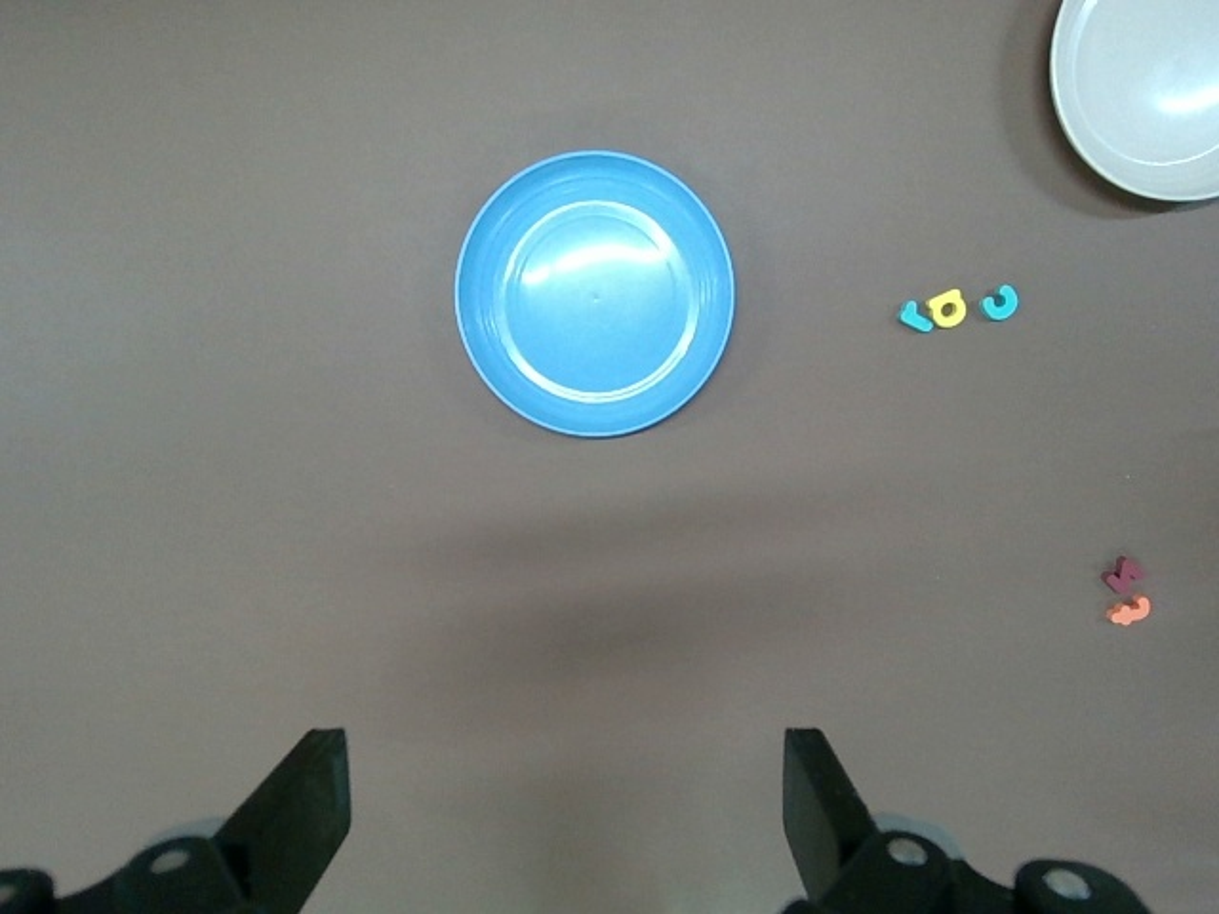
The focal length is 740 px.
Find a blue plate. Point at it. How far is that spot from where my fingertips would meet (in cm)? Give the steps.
Where the fingertips would meet: at (569, 744), depth: about 16.4 cm
Blue plate: at (595, 265), depth: about 53.6 cm
Forward = object depth - fingertip depth = 53.6 - 16.4 = 37.2 cm
Right of the fingertips: about -0.4 cm
Down from the fingertips: about -20.7 cm
Straight-line distance = sqrt(forward^2 + right^2 + down^2) = sqrt(37.2^2 + (-0.4)^2 + (-20.7)^2) = 42.6 cm
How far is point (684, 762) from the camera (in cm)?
60.4
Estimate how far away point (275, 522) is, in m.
0.574
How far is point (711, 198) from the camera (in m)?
0.533
